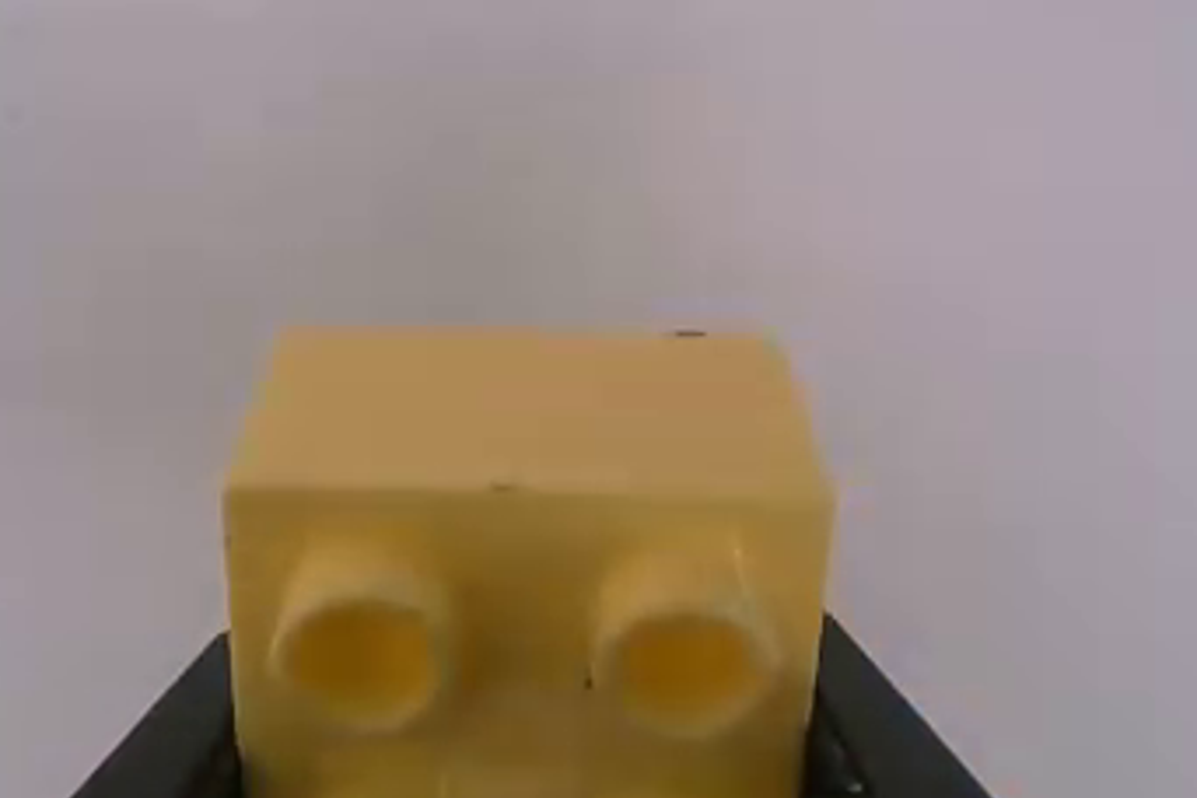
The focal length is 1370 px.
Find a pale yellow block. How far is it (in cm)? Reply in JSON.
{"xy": [526, 554], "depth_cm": 7.6}
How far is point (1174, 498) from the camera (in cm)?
15.4
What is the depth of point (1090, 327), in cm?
15.3
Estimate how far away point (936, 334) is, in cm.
15.3
